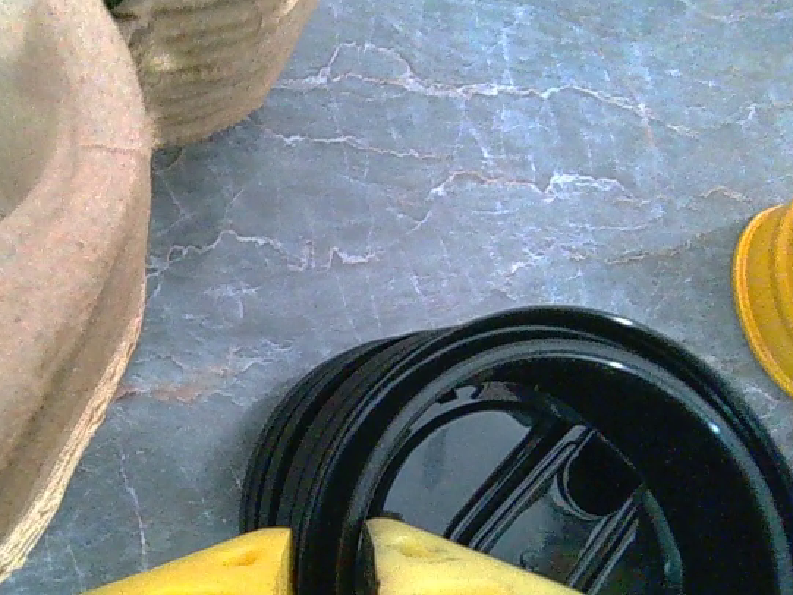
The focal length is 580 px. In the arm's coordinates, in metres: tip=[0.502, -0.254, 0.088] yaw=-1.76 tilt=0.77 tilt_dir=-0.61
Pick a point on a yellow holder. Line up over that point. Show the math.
Yellow holder: pixel (765, 252)
Going straight down, the gripper lands at: (328, 551)
Error right in the image ≈ 0.206 m
Error up in the image ≈ 0.096 m
Image right, in the arm's axes = (cos(yaw), sin(yaw)) = (cos(-1.76), sin(-1.76)) = (-0.188, -0.982)
Image up, in the arm's axes = (-sin(yaw), cos(yaw)) = (0.982, -0.188)
Move = error right × image right + error up × image up = 0.206 × (-0.188, -0.982) + 0.096 × (0.982, -0.188) = (0.056, -0.220) m
New position = tip + move = (0.502, -0.254) + (0.056, -0.220) = (0.558, -0.474) m
Length of the move = √(0.056² + (-0.220)²) = 0.227 m
Lined up already (within 0.02 m)? 0.227 ≥ 0.02, so no
